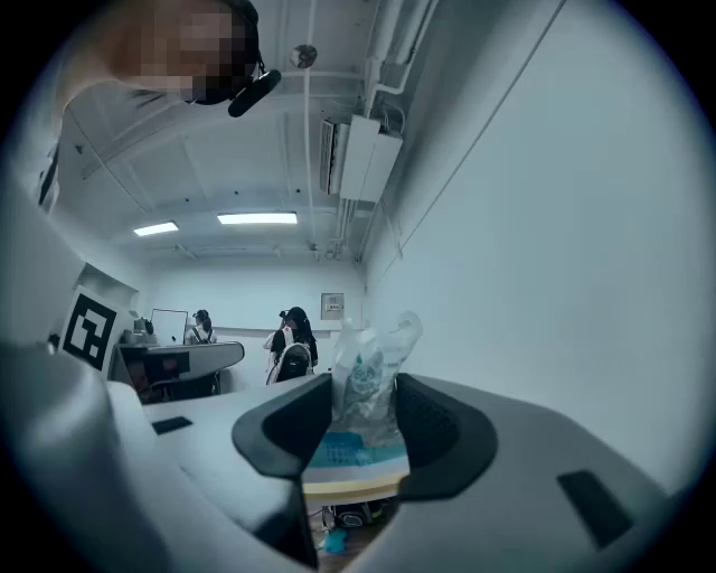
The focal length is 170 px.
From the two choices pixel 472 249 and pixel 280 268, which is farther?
pixel 280 268

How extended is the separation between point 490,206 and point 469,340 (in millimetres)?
749

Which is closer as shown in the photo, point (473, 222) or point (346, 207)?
point (473, 222)

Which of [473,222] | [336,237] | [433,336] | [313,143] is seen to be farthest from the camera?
[336,237]

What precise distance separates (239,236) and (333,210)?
6.773 feet

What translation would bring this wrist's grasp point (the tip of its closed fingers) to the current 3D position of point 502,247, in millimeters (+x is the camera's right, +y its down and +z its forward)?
(674, -260, 552)

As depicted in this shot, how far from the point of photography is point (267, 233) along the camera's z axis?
9.637 feet

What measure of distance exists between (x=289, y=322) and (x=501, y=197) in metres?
1.78

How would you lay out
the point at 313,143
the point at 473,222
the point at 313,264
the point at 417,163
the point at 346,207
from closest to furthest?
the point at 473,222 < the point at 417,163 < the point at 313,143 < the point at 346,207 < the point at 313,264

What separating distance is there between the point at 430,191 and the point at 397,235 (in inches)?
30.72

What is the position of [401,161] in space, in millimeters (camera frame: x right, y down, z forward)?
(458, -1562, 1717)

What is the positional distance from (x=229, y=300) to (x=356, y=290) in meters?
2.60

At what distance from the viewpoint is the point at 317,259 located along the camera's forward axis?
3436 mm

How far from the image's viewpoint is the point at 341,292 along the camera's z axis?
11.178 feet

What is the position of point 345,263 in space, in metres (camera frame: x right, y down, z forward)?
(-0.389, -0.602, 3.622)

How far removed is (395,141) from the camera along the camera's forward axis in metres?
1.26

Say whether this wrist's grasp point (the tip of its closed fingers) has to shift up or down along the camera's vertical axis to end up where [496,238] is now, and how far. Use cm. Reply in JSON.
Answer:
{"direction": "up", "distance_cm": 31.4}

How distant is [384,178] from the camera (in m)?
1.67

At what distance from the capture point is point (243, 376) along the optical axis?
2583mm

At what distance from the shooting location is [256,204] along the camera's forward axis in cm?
236.3

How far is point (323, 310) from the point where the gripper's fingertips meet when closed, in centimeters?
323.7

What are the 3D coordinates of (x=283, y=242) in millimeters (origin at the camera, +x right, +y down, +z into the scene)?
(-1546, -954, 3041)

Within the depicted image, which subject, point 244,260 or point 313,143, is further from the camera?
point 244,260

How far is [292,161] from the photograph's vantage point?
6.006 ft

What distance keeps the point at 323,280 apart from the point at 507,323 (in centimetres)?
316.3

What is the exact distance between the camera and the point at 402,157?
1664 millimetres

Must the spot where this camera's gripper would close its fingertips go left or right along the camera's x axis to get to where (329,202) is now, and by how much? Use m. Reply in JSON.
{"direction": "left", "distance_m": 0.521}
